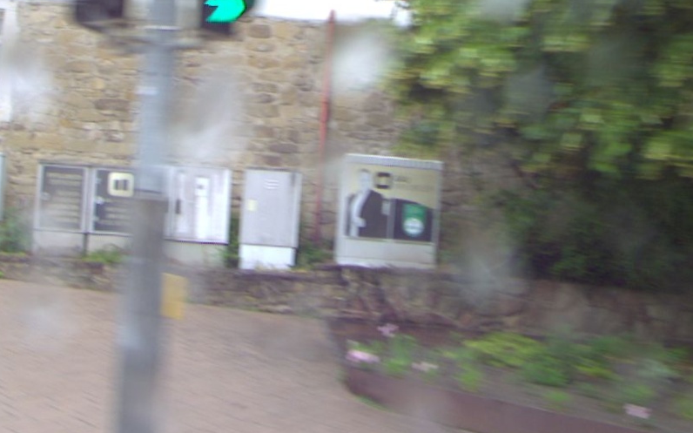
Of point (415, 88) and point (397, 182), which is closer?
point (415, 88)

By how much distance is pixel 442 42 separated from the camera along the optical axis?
250 inches

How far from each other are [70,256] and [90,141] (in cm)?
185

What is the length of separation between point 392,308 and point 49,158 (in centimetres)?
581

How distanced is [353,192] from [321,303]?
2.00 m

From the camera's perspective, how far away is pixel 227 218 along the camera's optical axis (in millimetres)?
12474

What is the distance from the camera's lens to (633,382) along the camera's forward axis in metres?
7.04

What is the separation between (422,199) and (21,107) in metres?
6.28

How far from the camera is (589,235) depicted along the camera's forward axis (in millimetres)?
11388

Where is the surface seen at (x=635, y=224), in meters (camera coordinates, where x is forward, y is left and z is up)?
(11.88, -3.82, -0.11)

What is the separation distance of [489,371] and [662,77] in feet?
8.65

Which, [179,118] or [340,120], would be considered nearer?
[179,118]

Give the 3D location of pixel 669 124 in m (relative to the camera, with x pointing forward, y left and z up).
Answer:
(6.27, -2.24, 0.62)

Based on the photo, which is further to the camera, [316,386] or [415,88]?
[316,386]

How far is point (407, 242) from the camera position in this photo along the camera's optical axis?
12.6m

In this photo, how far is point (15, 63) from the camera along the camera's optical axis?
12.9 metres

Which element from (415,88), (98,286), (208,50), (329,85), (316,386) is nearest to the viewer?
(208,50)

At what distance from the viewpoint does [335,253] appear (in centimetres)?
1308

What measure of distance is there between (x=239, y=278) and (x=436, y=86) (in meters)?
5.43

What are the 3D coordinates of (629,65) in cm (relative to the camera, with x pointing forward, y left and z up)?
(712, -223, 115)

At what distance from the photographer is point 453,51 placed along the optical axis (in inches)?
250

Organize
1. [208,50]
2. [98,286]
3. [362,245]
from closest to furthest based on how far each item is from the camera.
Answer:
[208,50] < [98,286] < [362,245]

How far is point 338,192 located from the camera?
44.5 ft
